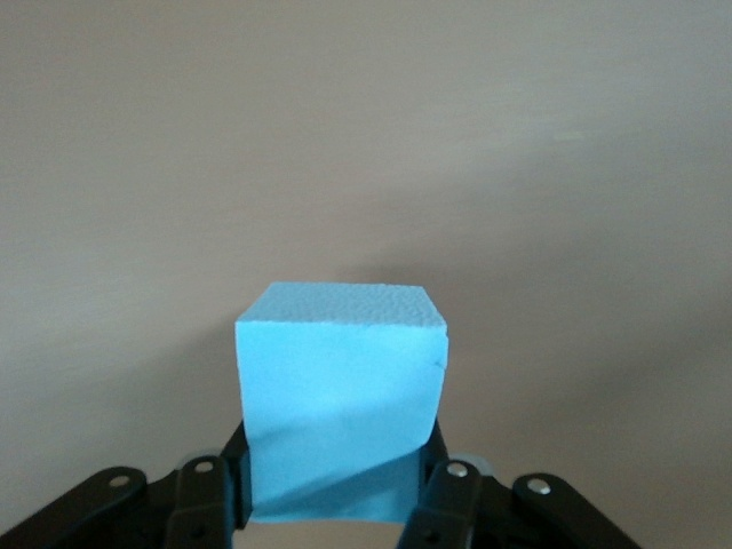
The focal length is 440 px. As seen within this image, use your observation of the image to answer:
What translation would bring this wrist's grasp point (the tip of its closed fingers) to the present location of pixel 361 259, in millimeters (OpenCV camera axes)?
(6, -74, 85)

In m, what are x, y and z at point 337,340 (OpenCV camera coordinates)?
(-0.008, 0.015, 0.111)

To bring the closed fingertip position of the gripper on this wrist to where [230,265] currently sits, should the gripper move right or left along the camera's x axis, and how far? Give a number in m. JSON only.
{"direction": "left", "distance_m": 0.066}

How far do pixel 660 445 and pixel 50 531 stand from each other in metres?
0.315

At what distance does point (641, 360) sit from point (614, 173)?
0.117m

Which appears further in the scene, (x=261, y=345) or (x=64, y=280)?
(x=64, y=280)

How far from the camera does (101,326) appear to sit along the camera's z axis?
0.236 meters

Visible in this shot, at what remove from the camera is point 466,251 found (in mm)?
256

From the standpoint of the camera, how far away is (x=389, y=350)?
11.2cm

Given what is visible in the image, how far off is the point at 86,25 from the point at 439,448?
0.265m

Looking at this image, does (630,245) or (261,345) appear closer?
(261,345)

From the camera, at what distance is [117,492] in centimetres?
10.3

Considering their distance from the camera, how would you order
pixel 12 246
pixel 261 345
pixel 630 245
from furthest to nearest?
pixel 630 245
pixel 12 246
pixel 261 345

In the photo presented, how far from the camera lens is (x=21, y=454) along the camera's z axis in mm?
234

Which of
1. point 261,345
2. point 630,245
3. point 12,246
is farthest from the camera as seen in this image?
point 630,245

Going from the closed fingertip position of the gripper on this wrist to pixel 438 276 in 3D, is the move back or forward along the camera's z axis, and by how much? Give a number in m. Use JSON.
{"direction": "forward", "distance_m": 0.091}

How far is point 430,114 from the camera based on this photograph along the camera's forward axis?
0.250 meters

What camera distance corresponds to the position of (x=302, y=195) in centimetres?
24.4

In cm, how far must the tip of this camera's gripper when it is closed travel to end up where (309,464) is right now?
4.7

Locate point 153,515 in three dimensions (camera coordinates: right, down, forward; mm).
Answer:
(-51, 56, 104)

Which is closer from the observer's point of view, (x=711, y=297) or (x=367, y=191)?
(x=367, y=191)

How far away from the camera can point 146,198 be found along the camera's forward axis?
23.5 cm

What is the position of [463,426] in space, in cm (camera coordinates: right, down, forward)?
(5.6, 8.7, 26.1)

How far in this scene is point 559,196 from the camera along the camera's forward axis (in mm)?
260

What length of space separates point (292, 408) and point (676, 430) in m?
0.275

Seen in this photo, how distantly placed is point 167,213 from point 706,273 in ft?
1.062

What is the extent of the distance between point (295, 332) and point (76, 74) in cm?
21.5
